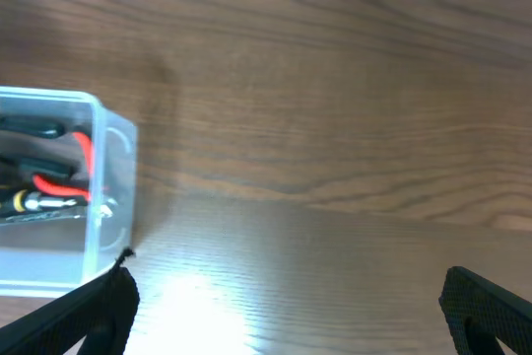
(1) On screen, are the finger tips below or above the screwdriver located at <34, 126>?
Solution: below
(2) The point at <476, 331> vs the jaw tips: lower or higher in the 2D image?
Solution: lower
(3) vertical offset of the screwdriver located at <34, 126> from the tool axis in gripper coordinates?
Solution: down by 2.8cm
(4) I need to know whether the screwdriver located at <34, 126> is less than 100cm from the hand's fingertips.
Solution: yes
